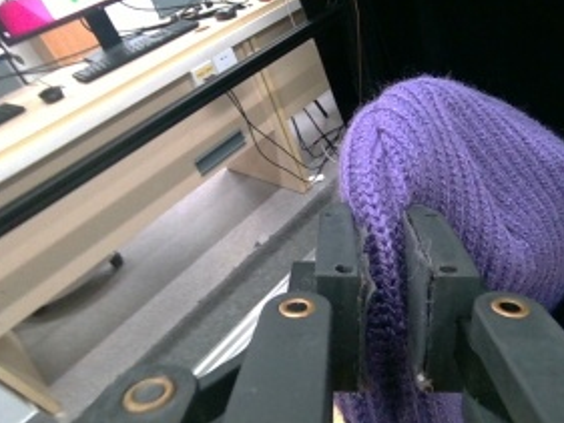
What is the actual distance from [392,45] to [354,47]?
0.604 ft

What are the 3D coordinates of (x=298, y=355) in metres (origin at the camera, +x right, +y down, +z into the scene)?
(0.002, 0.020, 0.061)

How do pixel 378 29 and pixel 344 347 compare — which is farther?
pixel 378 29

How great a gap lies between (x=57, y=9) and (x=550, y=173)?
1637 mm

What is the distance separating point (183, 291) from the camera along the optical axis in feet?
5.285

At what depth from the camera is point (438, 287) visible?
74mm

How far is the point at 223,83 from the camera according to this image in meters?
1.112

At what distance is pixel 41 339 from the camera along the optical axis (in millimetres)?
1683

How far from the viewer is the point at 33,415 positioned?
1323 mm

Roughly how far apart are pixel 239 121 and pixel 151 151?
0.333 metres

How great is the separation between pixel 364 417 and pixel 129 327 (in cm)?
160.6

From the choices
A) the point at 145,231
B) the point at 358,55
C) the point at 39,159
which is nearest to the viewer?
the point at 39,159

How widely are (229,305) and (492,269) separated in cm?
140.5

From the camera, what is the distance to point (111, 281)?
180.4cm

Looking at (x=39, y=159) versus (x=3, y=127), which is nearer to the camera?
(x=39, y=159)

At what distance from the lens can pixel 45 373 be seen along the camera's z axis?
153.6cm

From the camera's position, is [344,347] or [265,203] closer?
[344,347]

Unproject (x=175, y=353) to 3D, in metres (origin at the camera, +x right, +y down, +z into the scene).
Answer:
(-0.327, 0.445, 1.400)

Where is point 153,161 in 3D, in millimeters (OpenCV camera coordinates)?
(-389, -154, 1395)

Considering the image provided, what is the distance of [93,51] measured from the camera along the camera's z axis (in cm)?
166.8

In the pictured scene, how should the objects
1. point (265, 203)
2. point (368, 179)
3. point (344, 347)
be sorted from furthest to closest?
point (265, 203) > point (368, 179) > point (344, 347)

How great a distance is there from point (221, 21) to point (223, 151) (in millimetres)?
434

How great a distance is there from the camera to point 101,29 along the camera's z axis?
5.180ft
